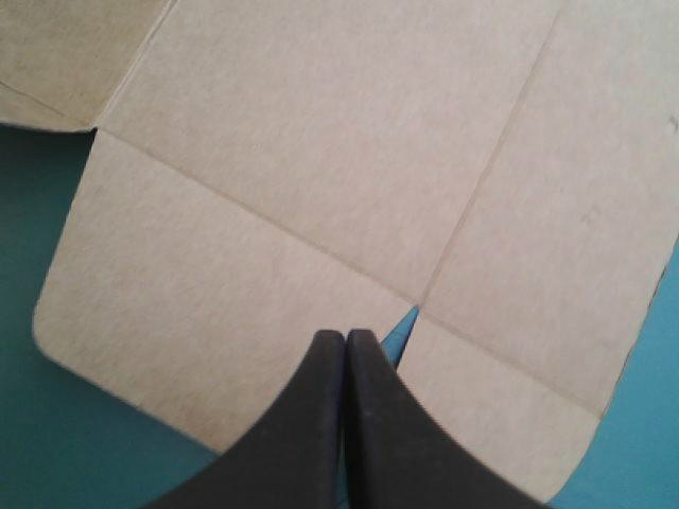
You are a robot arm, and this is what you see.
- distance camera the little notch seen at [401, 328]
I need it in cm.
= 25
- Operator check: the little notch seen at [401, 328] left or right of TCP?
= right
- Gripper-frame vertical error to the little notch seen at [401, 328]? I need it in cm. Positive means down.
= 6
